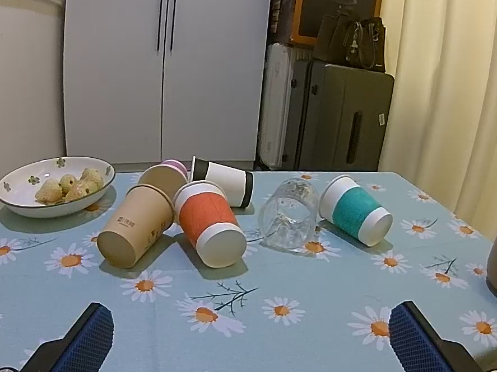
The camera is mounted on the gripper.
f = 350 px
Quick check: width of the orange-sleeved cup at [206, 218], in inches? 2.3
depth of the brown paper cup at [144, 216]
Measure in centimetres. 37.7
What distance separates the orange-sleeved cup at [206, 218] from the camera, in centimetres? 37.7
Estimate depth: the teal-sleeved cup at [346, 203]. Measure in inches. 18.3
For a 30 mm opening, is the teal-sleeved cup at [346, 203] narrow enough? No
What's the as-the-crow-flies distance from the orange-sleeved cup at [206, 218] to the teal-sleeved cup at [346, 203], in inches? 7.9
